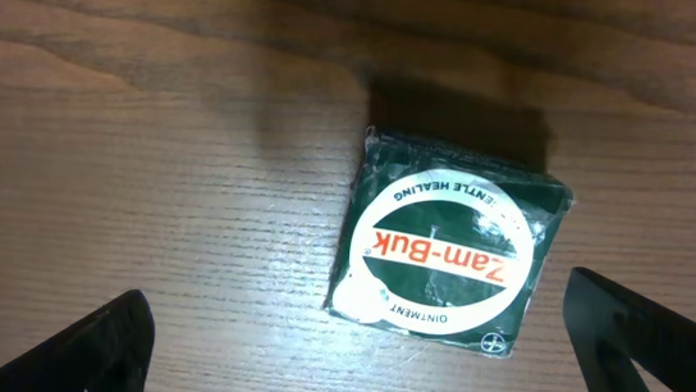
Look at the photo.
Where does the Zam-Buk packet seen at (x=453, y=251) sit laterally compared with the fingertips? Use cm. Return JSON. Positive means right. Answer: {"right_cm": 3.2}
